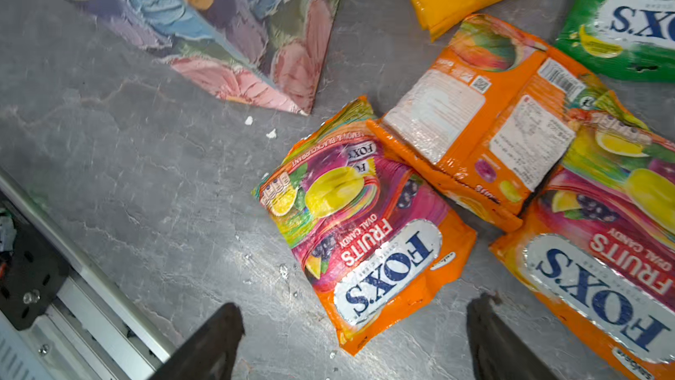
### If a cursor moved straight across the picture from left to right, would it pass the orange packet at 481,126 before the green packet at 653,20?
yes

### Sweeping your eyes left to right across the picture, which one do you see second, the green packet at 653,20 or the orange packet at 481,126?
the green packet

